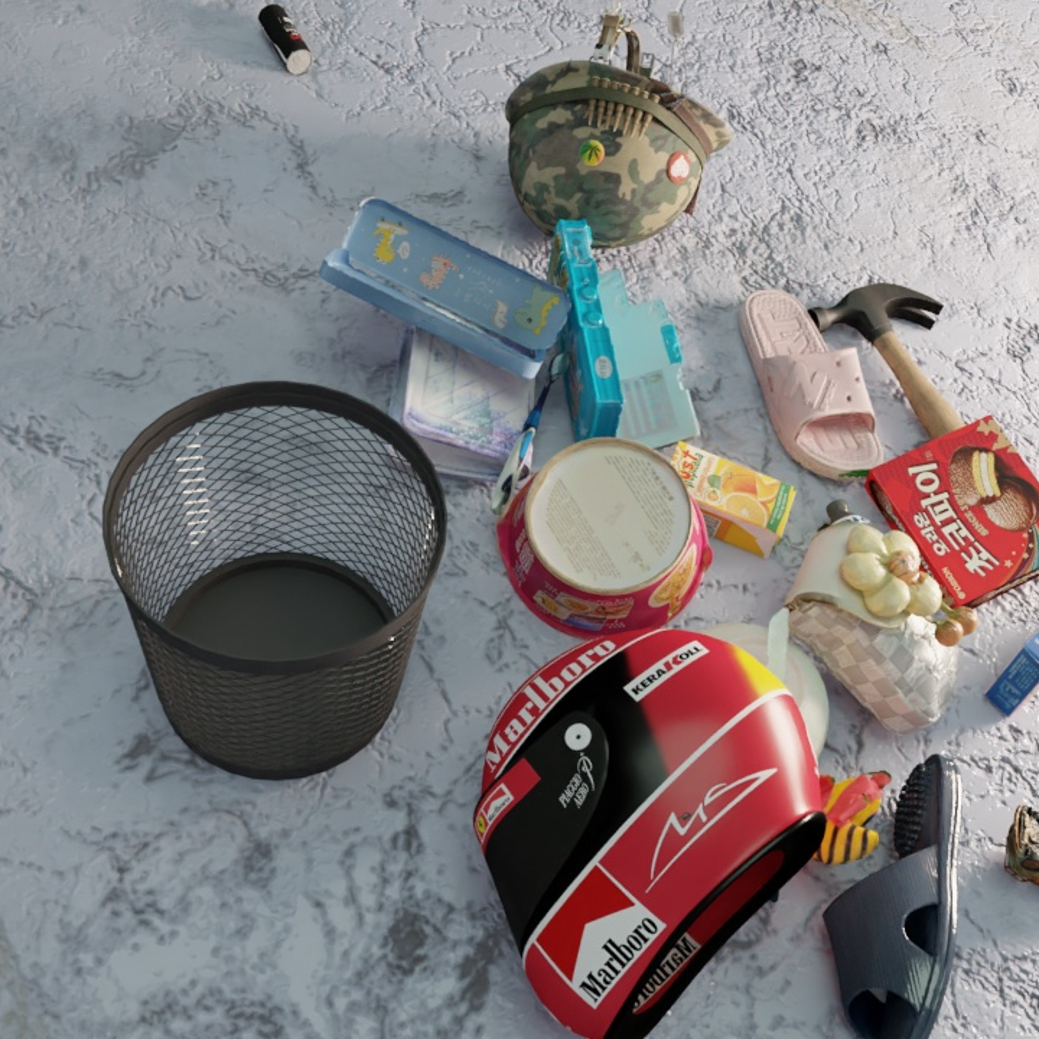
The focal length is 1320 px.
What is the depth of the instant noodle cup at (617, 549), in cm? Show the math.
Endpoints: (496, 536), (708, 536)
True size ≈ 17.8 cm
Size in pixels = 708 − 496 = 212 px
Depth = focal length × true size / size in pixels = 1320 × 17.8 / 212 = 110.8 cm
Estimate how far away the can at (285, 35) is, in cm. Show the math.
Endpoints: (265, 6), (305, 72)
True size ≈ 8.4 cm
Size in pixels = √((305 − 265)² + (72 − 6)²) = 77 px
Depth = focal length × true size / size in pixels = 1320 × 8.4 / 77 = 144.0 cm
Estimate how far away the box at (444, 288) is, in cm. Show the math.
Endpoints: (345, 235), (557, 342)
True size ≈ 20.9 cm
Size in pixels = √((557 − 345)² + (342 − 235)²) = 237 px
Depth = focal length × true size / size in pixels = 1320 × 20.9 / 237 = 116.4 cm
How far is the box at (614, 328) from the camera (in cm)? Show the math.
Endpoints: (583, 220), (622, 438)
True size ≈ 20.9 cm
Size in pixels = √((622 − 583)² + (438 − 220)²) = 221 px
Depth = focal length × true size / size in pixels = 1320 × 20.9 / 221 = 124.8 cm
